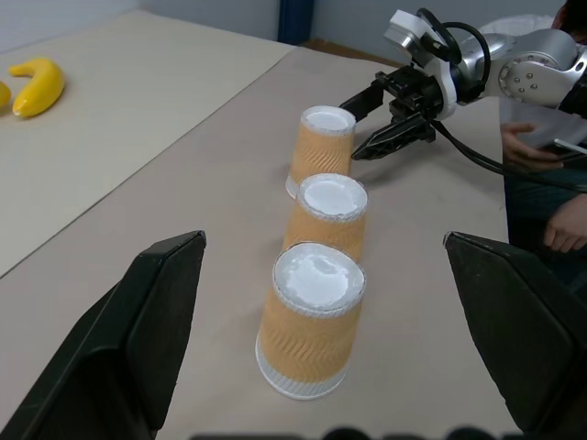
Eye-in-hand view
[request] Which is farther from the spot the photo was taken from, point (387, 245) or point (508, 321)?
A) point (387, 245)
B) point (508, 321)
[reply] A) point (387, 245)
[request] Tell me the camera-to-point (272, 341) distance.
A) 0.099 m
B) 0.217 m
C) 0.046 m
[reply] B) 0.217 m
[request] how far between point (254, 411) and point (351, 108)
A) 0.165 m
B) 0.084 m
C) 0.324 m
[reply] C) 0.324 m
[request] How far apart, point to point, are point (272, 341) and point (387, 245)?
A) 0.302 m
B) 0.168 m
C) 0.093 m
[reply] B) 0.168 m
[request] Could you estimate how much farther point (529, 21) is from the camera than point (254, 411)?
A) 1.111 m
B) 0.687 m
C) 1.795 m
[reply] B) 0.687 m
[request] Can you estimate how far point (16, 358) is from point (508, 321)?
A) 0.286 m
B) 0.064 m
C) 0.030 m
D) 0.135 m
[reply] A) 0.286 m
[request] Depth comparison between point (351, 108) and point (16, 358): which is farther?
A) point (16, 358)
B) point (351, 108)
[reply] B) point (351, 108)
